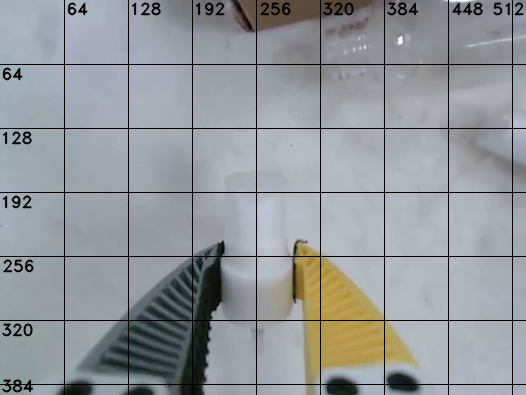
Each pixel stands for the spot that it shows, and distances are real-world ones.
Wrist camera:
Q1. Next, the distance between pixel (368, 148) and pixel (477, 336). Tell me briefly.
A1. It's about 3.9 inches.

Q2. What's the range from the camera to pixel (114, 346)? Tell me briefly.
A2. About 3.4 inches from the camera.

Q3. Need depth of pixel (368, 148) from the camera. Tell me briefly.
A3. Close to 7.2 inches.

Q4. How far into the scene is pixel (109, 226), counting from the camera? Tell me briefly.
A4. It's about 8.4 inches away.

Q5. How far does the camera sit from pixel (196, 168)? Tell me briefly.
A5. Estimated at 8.0 inches.

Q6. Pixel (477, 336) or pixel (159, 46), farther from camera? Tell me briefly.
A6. Pixel (159, 46) lies farther out.

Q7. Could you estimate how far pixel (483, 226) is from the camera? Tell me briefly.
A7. It's roughly 6.8 inches from the lens.

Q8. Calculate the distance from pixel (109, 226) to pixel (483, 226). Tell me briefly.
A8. 7.7 inches or so.

